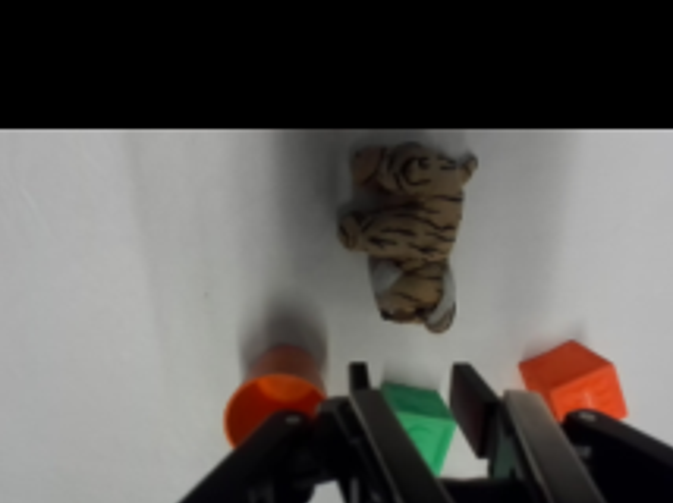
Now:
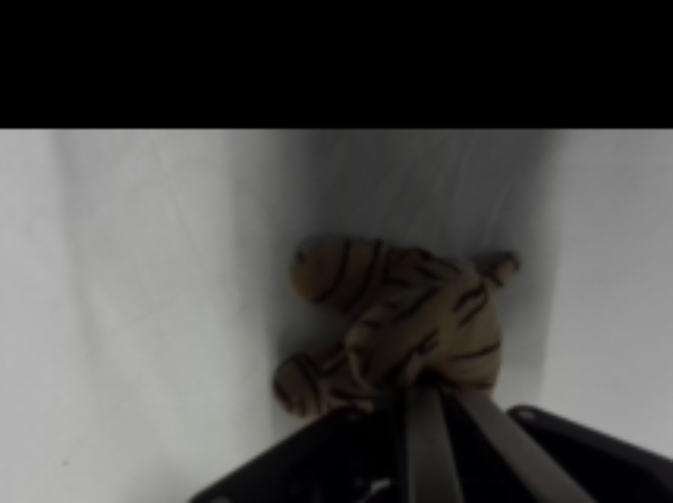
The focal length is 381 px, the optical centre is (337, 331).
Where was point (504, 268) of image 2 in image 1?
[471, 163]
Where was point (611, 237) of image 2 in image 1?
[527, 145]
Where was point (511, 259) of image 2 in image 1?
[473, 159]
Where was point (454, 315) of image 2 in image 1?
[440, 180]
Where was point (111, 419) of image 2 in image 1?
[236, 263]
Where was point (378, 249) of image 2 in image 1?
[398, 150]
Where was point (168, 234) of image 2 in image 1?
[275, 143]
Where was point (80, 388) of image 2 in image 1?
[218, 242]
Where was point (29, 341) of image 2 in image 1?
[189, 212]
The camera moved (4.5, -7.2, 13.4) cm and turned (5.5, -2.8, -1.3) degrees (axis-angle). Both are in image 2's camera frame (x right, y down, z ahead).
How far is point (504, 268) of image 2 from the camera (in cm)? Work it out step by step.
Same point in image 1: (471, 163)
Lens distortion: small
Without the rotation = (471, 163) rotated by (-5.5, 2.8, 1.3) degrees = (490, 206)
Parallax in y = 206 - 268 = -62 px
Pixels from centre = 206 - 331 = -125 px
Depth = (focal length * move down - pixels from centre * move ahead) / parallax = (381 * (-7.2) - (-125) * 13.4) / (-62) = (-2743.2 - (-1675)) / (-62) = -1068.2 / (-62) = 17.2 cm
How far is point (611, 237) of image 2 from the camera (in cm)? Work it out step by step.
Same point in image 1: (527, 145)
Lens distortion: small
Without the rotation = (527, 145) rotated by (-5.5, 2.8, 1.3) degrees = (546, 189)
Parallax in x = 546 - 611 = -65 px
Pixels from centre = 546 - 337 = 209 px
Depth = (focal length * move right - pixels from centre * move ahead) / parallax = (381 * 4.5 - 209 * 13.4) / (-65) = (1714.5 - 2800.6) / (-65) = -1086.1 / (-65) = 16.7 cm
